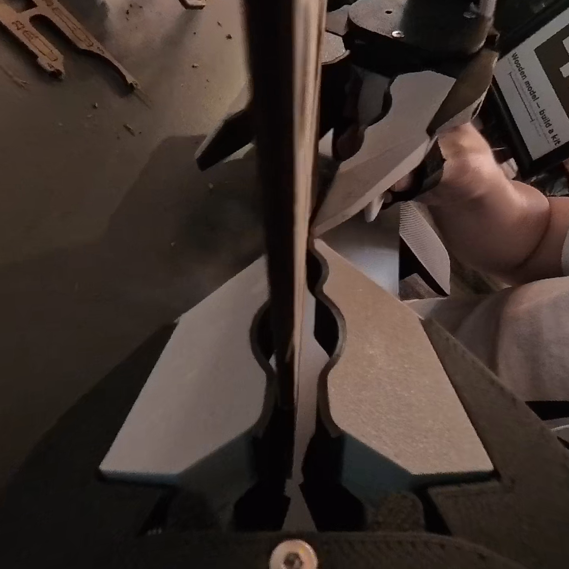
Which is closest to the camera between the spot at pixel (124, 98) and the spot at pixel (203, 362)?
the spot at pixel (203, 362)
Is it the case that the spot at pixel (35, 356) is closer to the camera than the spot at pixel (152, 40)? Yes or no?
yes
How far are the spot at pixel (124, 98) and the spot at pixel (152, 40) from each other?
approx. 45 millimetres
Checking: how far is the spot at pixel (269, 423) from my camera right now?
approx. 74 millimetres
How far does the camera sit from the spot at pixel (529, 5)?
approx. 1149 millimetres
